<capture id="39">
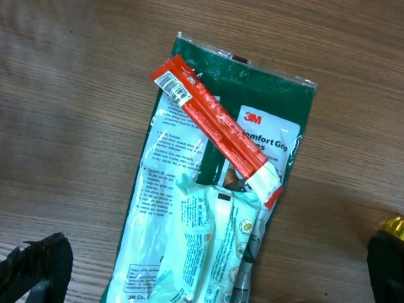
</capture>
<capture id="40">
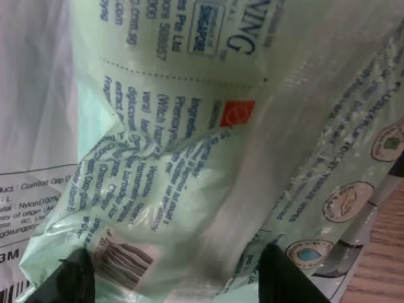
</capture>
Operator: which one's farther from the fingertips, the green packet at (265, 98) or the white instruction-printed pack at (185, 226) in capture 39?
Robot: the green packet
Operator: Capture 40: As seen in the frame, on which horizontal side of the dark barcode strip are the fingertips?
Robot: right
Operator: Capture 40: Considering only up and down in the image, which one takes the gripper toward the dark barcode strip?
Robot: up
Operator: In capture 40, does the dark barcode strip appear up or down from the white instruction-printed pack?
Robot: down
